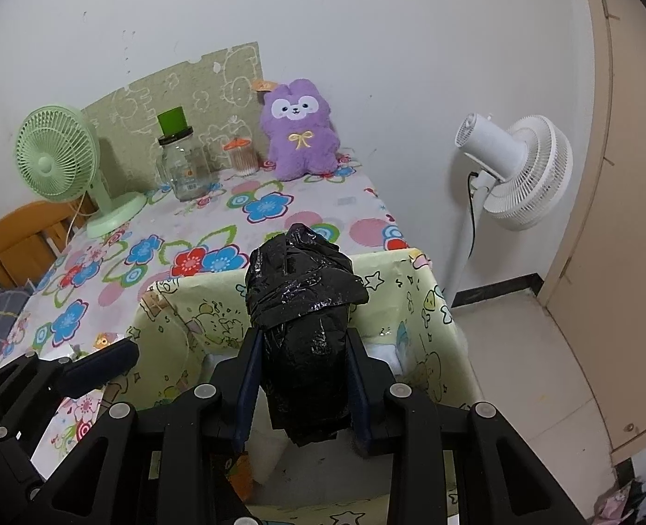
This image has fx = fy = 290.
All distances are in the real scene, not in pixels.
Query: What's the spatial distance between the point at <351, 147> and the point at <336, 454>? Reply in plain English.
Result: Estimated: 24.7 inches.
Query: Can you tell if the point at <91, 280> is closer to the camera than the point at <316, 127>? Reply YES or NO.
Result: YES
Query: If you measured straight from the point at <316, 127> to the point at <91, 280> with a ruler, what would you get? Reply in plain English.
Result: Around 19.1 inches, point to point.
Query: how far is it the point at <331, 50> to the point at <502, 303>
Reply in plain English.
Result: roughly 46.4 inches
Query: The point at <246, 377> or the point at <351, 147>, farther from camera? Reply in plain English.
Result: The point at <351, 147> is the farther one.
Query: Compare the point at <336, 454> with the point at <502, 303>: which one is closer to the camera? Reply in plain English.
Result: The point at <336, 454> sits closer.
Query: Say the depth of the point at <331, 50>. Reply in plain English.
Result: 19.3 inches.
